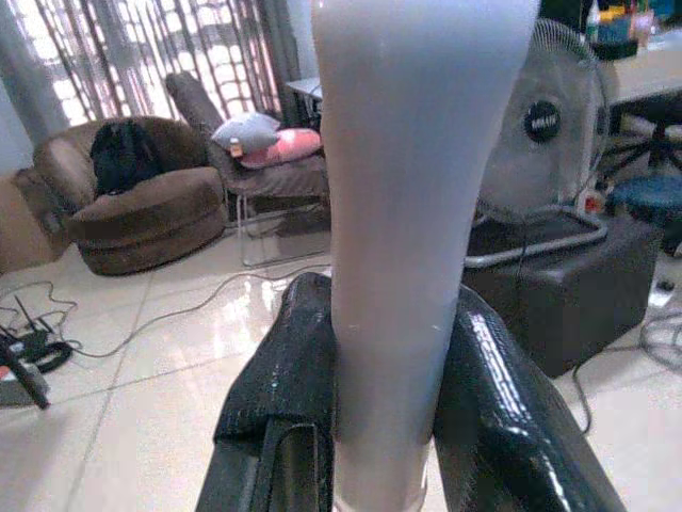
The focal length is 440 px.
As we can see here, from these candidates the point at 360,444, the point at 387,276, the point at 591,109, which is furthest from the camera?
the point at 591,109

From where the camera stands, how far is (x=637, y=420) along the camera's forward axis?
0.899 metres

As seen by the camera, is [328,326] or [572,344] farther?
[572,344]

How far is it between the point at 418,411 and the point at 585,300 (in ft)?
3.390

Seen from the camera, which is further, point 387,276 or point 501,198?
point 501,198

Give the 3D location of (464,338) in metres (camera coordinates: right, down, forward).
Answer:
(0.020, 0.013, 0.070)

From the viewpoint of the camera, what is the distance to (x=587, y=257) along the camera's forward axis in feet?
3.132

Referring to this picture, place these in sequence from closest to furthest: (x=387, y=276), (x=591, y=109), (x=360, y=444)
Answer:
(x=387, y=276), (x=360, y=444), (x=591, y=109)

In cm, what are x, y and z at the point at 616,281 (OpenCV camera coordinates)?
(63.5, 5.2, 100.0)

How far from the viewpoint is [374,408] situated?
0.075 m

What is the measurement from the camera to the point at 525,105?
2.959 feet

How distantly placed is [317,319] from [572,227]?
1.151 m

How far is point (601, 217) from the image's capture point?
1099 mm

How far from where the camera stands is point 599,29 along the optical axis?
1.198 m

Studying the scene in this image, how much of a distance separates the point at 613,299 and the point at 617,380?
18.6 centimetres

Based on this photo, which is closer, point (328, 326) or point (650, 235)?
point (328, 326)

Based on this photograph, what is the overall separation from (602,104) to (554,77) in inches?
6.46

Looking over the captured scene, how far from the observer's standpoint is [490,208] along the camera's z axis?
970mm

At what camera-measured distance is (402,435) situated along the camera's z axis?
79mm

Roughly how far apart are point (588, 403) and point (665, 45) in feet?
3.370

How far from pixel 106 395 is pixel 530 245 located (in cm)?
122.3

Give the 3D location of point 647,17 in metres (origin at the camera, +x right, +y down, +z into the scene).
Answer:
(0.841, -0.665, 1.187)

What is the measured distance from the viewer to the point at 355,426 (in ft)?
0.259
